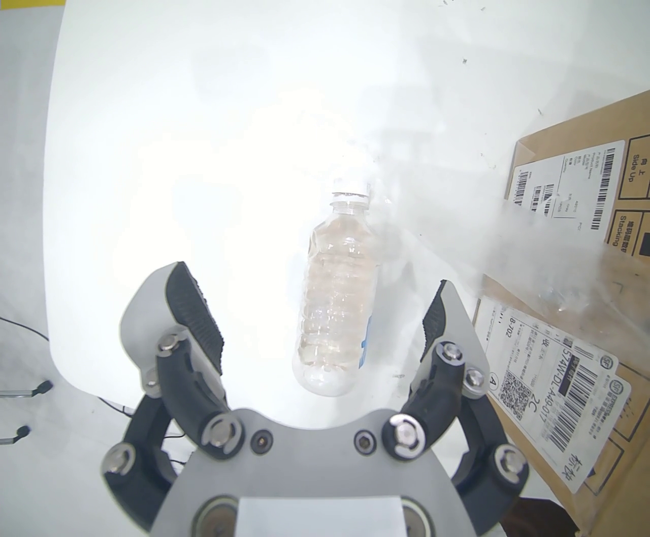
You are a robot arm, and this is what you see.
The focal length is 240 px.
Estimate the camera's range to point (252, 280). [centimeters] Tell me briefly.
I'd say 25.3 cm.
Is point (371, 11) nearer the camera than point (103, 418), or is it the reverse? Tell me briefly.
Point (371, 11) is in front.
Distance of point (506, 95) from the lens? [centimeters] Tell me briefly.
Roughly 19.9 cm.
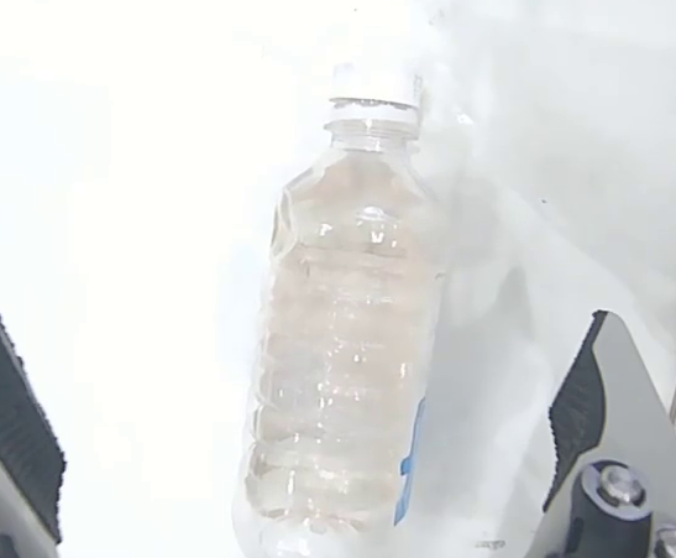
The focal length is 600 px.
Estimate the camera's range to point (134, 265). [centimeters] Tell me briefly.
I'd say 24.3 cm.
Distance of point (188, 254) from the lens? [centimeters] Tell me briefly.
Roughly 24.3 cm.
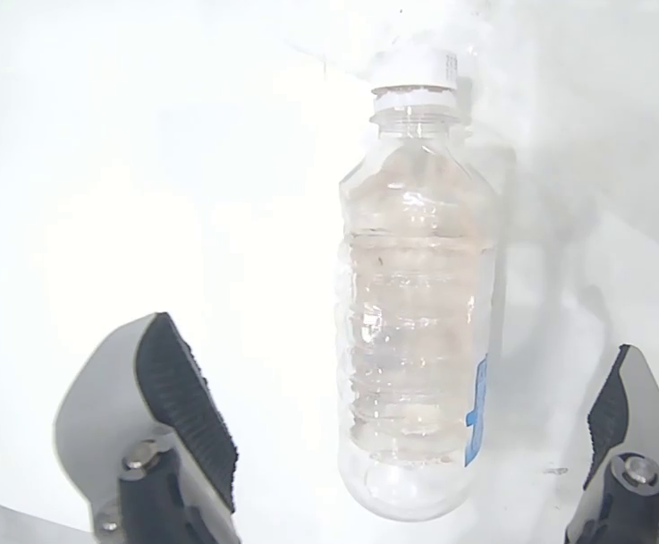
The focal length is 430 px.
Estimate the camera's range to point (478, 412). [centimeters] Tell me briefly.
I'd say 16.7 cm.
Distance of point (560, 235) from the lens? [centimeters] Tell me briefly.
Roughly 18.0 cm.
